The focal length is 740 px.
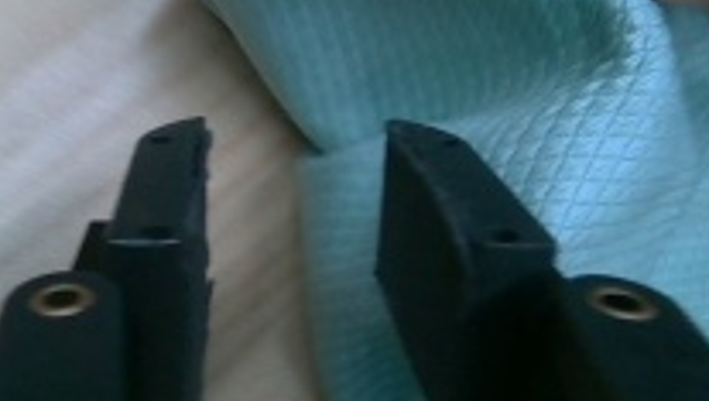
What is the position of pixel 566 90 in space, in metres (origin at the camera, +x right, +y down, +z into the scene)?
(0.028, -0.015, 0.106)

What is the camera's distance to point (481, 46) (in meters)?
0.112

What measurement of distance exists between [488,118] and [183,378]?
0.205ft

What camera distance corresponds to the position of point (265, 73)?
142 mm

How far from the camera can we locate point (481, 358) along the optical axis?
0.253 feet

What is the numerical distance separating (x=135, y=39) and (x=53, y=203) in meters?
0.038

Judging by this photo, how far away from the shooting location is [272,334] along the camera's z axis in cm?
13.3

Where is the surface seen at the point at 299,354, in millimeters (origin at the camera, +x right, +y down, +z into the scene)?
(-10, 27, 134)

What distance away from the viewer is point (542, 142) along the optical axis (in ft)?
0.343

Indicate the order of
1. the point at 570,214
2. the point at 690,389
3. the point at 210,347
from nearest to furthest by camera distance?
the point at 690,389, the point at 570,214, the point at 210,347

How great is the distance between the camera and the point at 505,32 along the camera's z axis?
0.112m

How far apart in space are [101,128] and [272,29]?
0.038 metres

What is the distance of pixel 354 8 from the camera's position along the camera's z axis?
4.56 inches

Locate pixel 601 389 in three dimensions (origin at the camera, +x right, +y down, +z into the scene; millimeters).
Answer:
(19, 15, 64)

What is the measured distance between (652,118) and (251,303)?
0.231ft

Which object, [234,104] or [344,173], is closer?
[344,173]

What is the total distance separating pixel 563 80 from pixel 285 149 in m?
0.058

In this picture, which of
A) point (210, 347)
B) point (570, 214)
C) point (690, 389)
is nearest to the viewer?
point (690, 389)

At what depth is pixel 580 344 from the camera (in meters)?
0.069

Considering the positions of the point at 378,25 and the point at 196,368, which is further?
the point at 378,25

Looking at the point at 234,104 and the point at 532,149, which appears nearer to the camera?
the point at 532,149

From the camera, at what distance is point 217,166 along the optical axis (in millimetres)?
140

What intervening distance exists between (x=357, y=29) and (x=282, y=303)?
0.167 ft
